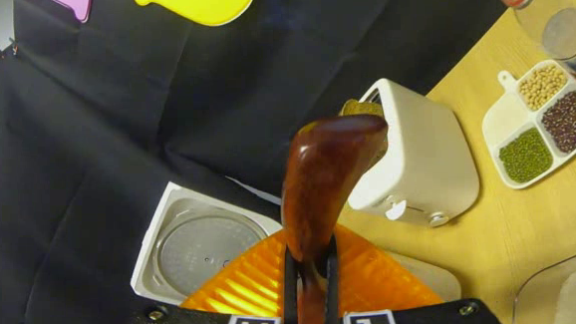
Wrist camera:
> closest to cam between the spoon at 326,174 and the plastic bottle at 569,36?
The spoon, by the look of it.
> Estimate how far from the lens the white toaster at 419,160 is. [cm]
Approximately 37.7 cm.
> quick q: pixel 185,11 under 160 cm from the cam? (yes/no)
Yes.
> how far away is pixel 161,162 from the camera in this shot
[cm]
I'd estimate 108.5 cm.
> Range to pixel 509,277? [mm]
Looks like 313 mm.
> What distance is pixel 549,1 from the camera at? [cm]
Roughly 17.4 cm.
